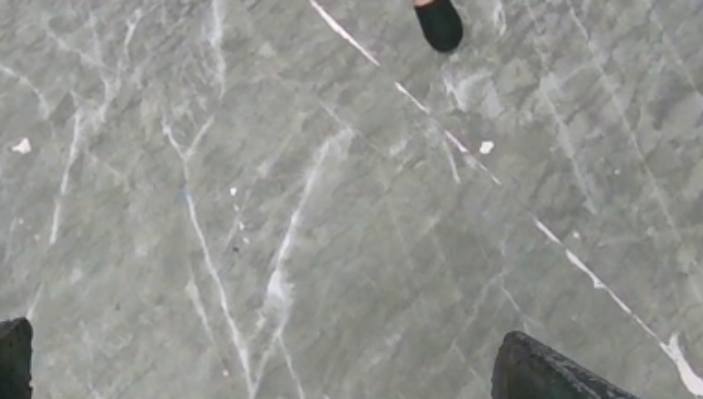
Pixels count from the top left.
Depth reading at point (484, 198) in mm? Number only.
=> 382
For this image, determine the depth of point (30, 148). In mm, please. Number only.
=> 446
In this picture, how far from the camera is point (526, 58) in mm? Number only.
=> 413
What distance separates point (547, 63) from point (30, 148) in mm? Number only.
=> 285
